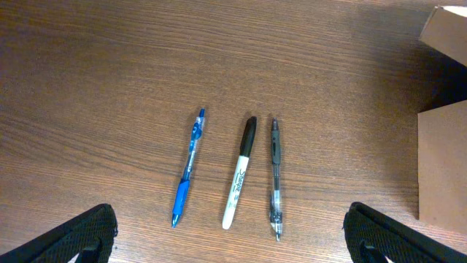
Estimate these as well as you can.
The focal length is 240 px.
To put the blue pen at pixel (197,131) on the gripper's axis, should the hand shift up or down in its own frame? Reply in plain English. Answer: In the gripper's frame, pointing straight at the blue pen at pixel (197,131) requires the gripper to move down.
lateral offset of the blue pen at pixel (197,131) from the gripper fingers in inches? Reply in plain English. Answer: Close to 1.7 inches to the left.
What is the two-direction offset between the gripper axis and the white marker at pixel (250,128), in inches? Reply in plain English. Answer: You'd move 0.8 inches to the right and 2.0 inches down.
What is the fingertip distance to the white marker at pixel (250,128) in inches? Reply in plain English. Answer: The gap is 7.8 inches.
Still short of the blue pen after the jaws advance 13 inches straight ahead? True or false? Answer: false
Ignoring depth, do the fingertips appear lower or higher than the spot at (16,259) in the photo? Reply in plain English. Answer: The fingertips are higher in the photo.
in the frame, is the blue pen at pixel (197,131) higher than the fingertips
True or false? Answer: True.
